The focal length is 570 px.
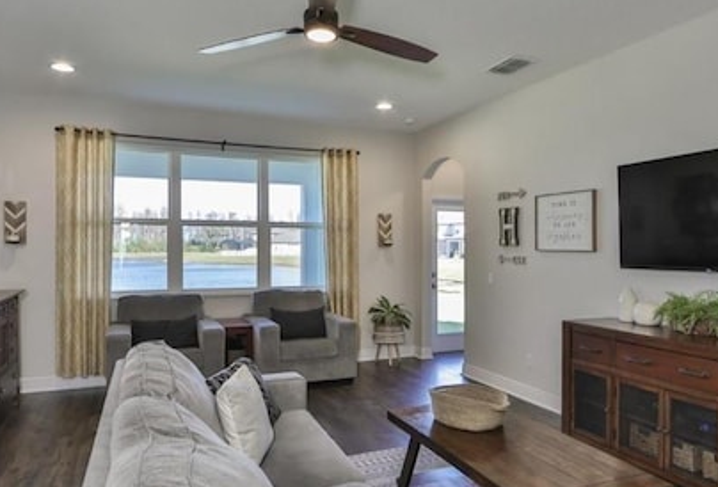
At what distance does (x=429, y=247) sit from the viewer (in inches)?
278

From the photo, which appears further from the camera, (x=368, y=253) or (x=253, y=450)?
(x=368, y=253)

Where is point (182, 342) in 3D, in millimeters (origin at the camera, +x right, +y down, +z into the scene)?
(-1659, 915, 5429)

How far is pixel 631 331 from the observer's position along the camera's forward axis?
3602 millimetres

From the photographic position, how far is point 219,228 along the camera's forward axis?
627 cm

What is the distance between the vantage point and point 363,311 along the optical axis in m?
6.88

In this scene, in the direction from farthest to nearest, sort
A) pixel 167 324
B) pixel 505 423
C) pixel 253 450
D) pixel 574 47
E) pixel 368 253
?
1. pixel 368 253
2. pixel 167 324
3. pixel 574 47
4. pixel 505 423
5. pixel 253 450

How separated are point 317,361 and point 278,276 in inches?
50.7

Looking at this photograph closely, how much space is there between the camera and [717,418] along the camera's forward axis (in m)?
3.06

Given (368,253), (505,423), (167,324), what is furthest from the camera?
(368,253)

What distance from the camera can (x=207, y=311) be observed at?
6140 millimetres

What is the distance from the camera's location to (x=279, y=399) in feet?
10.6

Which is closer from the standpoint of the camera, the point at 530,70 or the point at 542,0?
the point at 542,0

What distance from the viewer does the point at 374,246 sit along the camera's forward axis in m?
6.95

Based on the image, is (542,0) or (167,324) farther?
(167,324)

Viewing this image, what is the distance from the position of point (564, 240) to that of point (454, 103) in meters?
1.87

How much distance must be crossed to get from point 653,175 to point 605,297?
1011 mm

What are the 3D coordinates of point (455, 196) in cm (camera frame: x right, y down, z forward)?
(127, -63, 744)

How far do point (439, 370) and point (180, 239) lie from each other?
3.15 m

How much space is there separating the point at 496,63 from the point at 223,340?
3399 mm

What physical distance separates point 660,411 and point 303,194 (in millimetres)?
4374

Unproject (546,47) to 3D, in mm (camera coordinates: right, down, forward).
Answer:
(1373, -1442, 4089)

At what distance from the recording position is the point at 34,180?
5.45 metres
